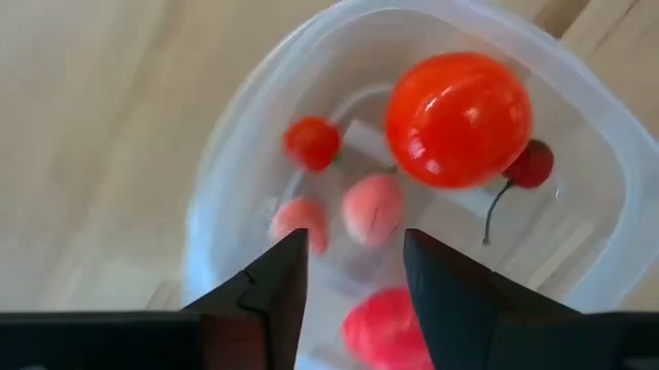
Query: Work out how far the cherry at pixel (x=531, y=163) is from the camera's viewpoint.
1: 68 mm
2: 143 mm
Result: 2
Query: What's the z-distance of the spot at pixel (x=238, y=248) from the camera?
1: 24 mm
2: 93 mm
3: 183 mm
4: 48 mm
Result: 3
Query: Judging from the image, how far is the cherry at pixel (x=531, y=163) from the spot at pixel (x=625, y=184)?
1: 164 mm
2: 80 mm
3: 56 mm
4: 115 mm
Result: 2
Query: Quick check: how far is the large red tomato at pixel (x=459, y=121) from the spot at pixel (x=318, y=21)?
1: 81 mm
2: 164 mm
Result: 1
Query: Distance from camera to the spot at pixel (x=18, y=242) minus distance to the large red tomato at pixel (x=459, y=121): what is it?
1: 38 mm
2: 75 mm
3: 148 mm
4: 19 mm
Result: 2
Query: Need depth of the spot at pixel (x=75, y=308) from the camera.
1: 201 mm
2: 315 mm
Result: 1
